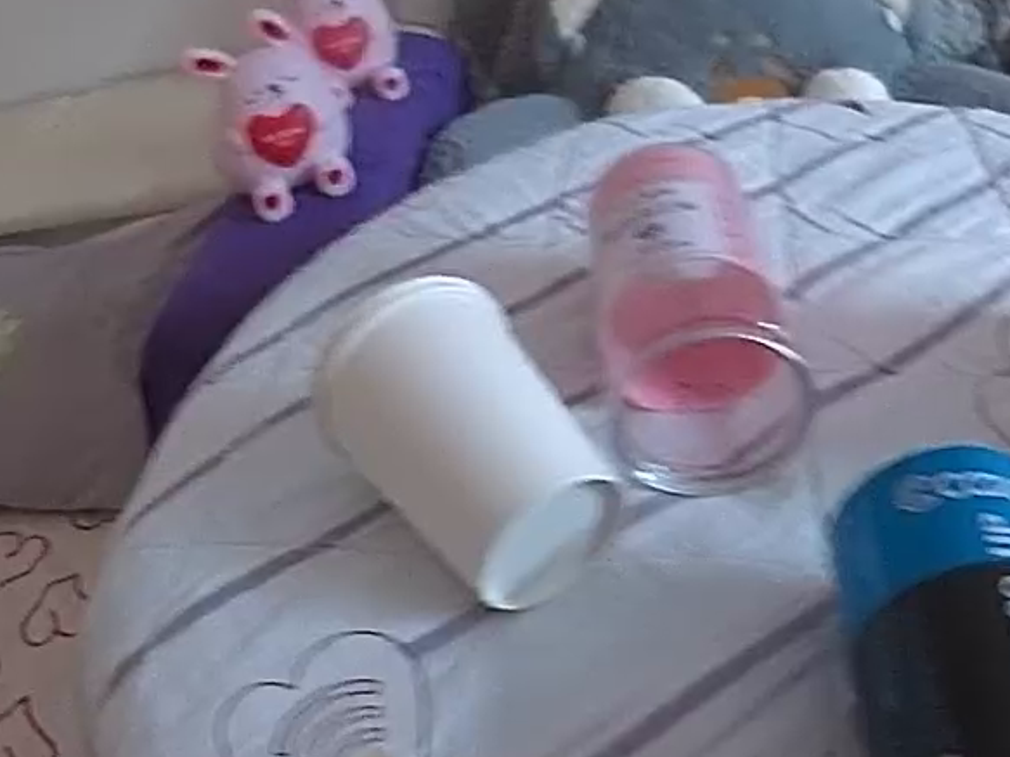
Q1. If the grey plush cat were moved slightly leftward in the frame, would it get farther from the white paper cup in the image?
A: no
B: yes
A1. A

Q2. Which way would a fan aimed from the grey plush cat at the white paper cup push the air, right or left as seen by the camera?
A: right
B: left
A2. B

Q3. If this scene were split into depth-ordered layers for compositing, would the layer for the grey plush cat sit below the layer for the white paper cup?
A: no
B: yes
A3. B

